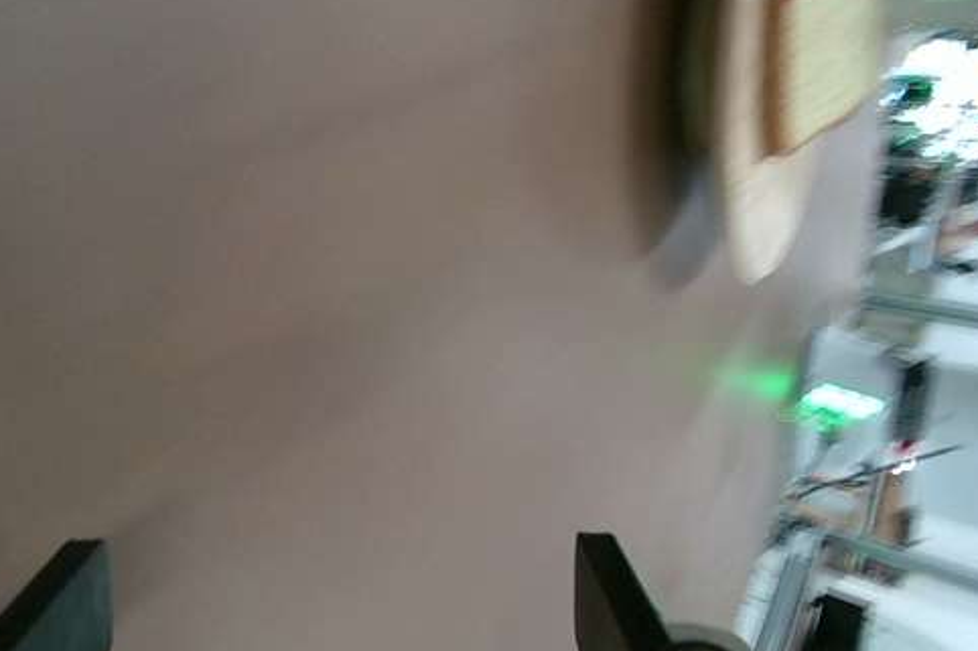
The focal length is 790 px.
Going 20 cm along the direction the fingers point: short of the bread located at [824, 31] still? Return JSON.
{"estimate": true}
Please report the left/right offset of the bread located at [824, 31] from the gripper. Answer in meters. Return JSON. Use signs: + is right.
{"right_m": 0.260}
